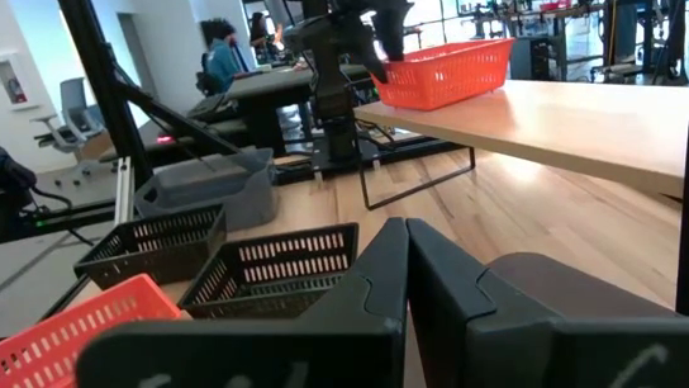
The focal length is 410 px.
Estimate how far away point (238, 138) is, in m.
1.050
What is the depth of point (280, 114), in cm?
109.3
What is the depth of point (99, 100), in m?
0.661
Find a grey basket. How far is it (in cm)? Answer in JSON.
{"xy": [228, 180], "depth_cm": 69.4}
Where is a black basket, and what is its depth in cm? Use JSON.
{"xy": [267, 274], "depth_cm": 45.4}
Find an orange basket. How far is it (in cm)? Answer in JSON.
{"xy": [445, 72], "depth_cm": 44.3}
